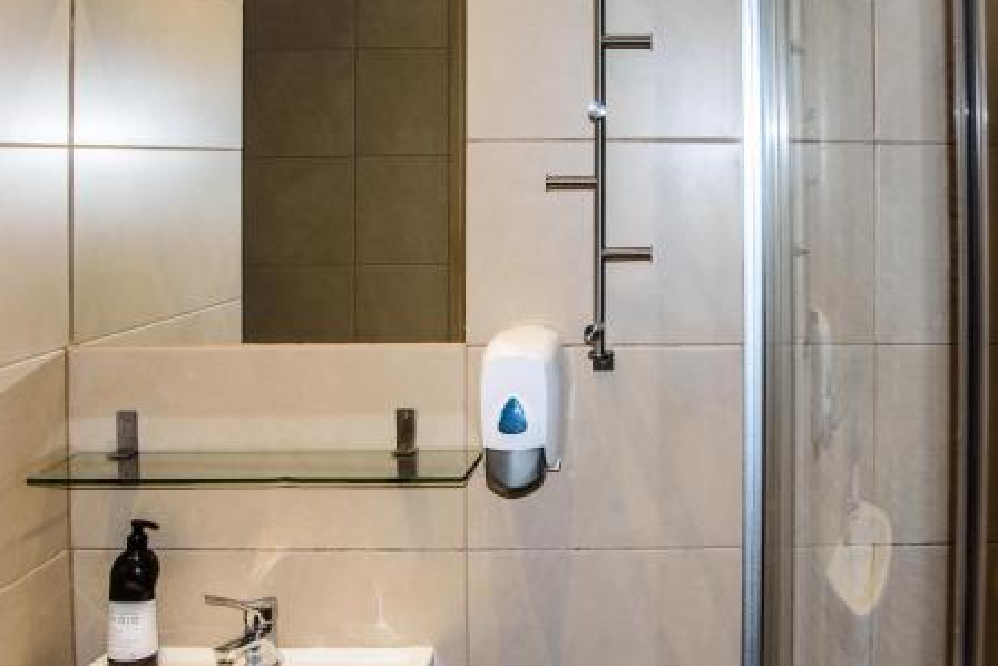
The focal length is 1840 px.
What's the actual width across the wall-mounted soap dispenser?
(A) 0.19 meters (B) 0.64 meters (C) 0.35 meters (D) 0.11 meters
D
How long would the beige wall tile seen at (306, 609) be if I held it up to a ruler?
(A) 1.24 meters (B) 0.57 meters (C) 5.73 meters (D) 2.66 meters
B
How far from the camera would you say the black soap bottle is?
(A) 11.29 meters (B) 2.60 meters (C) 23.52 meters (D) 5.42 meters
B
Actual length of the wall-mounted soap dispenser, please.
(A) 0.13 meters (B) 0.04 meters (C) 0.08 meters (D) 0.22 meters
D
how far between the wall-mounted soap dispenser seen at (522, 408) and the glass shelf seen at (259, 468)
(A) 0.61 meters (B) 0.43 meters
B
What is the maximum extent of the glass shelf?
(A) 0.38 meters (B) 0.64 meters
B
